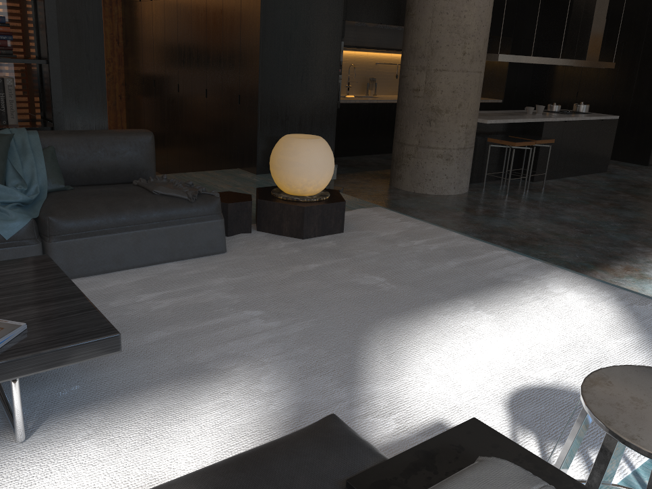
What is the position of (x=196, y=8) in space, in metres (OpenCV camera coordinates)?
(-1.43, -2.60, 6.58)

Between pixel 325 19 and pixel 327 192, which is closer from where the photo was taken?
pixel 327 192

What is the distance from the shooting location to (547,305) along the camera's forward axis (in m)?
3.22

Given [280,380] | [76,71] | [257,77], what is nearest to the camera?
[280,380]

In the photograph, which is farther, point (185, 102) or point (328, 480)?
point (185, 102)

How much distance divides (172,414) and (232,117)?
4.67m

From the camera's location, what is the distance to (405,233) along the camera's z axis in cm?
434

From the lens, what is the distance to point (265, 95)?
5.89 m

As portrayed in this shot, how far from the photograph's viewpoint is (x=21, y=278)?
7.61 ft

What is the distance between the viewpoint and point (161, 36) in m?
7.38

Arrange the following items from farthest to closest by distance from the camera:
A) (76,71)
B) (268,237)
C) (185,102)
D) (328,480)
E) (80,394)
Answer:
(185,102)
(76,71)
(268,237)
(80,394)
(328,480)

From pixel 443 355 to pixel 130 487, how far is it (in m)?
1.41

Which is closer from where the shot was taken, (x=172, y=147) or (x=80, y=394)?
(x=80, y=394)

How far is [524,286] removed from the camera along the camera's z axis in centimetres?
346

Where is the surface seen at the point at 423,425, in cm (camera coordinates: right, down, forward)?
(34, 63, 210)

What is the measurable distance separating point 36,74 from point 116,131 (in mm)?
1975

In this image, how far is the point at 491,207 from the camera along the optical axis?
287 inches

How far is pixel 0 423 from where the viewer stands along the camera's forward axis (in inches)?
76.7

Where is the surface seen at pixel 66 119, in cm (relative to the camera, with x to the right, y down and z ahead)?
(-208, -100, 477)

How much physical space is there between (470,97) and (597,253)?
9.00 ft

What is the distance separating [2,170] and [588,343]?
10.1 ft

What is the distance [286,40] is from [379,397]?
4479 millimetres

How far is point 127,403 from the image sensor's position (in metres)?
2.11
